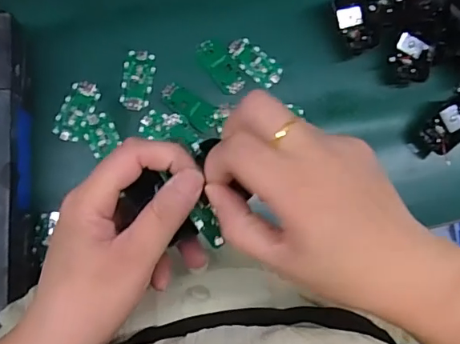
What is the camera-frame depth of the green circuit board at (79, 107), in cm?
50.4
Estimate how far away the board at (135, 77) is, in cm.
51.7
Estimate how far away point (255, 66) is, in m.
0.535
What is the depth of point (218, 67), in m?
0.523
